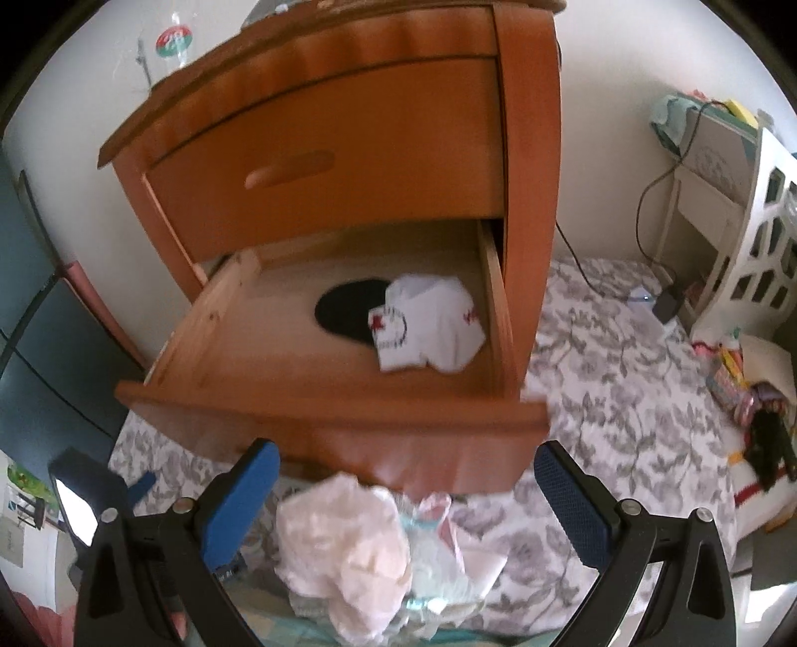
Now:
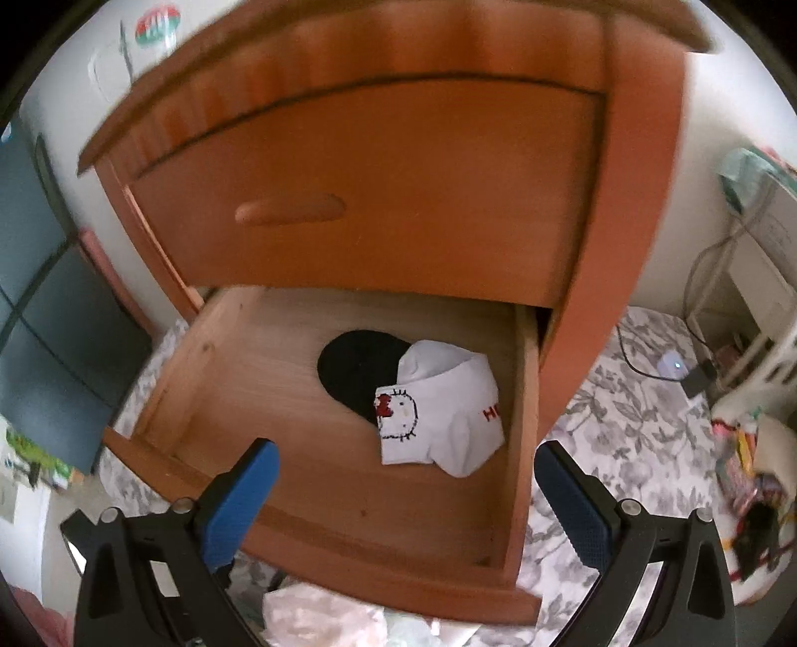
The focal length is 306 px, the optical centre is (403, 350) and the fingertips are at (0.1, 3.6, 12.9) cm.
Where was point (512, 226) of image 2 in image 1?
[455, 155]
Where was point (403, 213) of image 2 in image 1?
[377, 158]
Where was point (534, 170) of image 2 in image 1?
[462, 116]
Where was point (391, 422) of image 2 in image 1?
[384, 333]
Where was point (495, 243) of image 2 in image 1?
[445, 169]
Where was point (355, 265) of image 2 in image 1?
[343, 206]
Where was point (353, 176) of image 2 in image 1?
[340, 136]
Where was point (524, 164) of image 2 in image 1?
[455, 113]
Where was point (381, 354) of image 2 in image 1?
[369, 293]
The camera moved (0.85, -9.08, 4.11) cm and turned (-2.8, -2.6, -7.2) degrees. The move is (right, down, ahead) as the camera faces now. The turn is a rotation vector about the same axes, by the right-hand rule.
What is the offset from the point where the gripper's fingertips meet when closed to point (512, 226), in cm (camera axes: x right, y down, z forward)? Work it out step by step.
Match in image 1: (455, 155)
Lens distortion: too large to triangulate
Estimated depth ≈ 16.1 cm
Right of the camera ≈ 6.4 cm
Down from the camera ≈ -7.3 cm
Offset = (right, down, depth) - fingertips = (6.4, -7.3, 16.1) - (0.1, 3.6, 12.9) = (6.3, -10.9, 3.2) cm
Between the fingers? no
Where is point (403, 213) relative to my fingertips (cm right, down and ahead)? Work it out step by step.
Match in image 1: (377, 158)
Lens distortion: too large to triangulate
Estimated depth ≈ 17.3 cm
Right of the camera ≈ 0.0 cm
Down from the camera ≈ -8.3 cm
Offset = (right, down, depth) - fingertips = (0.0, -8.3, 17.3) - (0.1, 3.6, 12.9) = (-0.1, -11.9, 4.4) cm
Between the fingers? no
